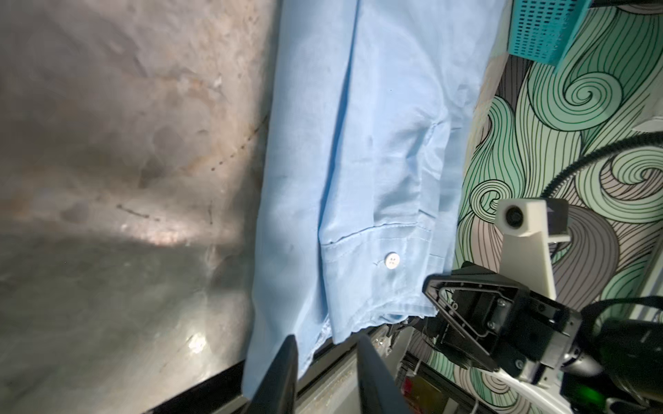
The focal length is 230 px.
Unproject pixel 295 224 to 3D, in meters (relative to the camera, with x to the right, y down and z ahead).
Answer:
(-0.014, 0.005, 0.100)

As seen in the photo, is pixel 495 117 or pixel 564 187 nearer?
pixel 564 187

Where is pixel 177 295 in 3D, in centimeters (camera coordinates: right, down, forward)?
(-5.7, 3.0, 8.9)

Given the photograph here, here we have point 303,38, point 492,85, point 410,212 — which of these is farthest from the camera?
point 492,85

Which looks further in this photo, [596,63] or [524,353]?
[596,63]

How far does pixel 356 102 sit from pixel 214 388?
15.2 cm

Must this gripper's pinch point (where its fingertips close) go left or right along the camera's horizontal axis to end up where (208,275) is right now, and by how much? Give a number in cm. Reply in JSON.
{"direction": "left", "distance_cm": 4.9}

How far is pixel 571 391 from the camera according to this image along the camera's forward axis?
23.5 centimetres

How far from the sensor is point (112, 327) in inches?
2.95

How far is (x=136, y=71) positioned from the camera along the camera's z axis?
0.06m

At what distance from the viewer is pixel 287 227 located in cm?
9.9

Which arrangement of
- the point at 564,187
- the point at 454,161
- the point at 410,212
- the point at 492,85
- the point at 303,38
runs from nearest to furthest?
the point at 303,38 < the point at 410,212 < the point at 454,161 < the point at 492,85 < the point at 564,187

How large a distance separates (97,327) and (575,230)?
86.2cm

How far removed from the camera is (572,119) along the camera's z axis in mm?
597

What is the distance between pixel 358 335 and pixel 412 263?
0.443 feet

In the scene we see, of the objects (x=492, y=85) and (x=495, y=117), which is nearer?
(x=492, y=85)

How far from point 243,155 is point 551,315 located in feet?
0.85

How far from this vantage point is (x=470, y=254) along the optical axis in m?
0.70

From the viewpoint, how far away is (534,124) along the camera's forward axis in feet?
2.09

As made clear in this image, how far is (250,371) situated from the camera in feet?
0.37

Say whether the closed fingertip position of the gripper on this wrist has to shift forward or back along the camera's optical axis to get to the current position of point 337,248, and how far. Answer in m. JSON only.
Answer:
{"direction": "forward", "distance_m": 0.028}

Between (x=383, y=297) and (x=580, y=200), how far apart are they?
0.72 meters

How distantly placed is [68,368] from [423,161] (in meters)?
0.21

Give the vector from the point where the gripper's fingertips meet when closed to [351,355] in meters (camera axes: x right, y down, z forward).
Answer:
(0.030, 0.111, 0.186)

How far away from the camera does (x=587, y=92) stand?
583 mm

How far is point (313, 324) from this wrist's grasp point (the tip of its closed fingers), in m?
0.03

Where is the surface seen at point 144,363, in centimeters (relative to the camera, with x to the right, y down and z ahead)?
(-6.8, 5.3, 8.7)
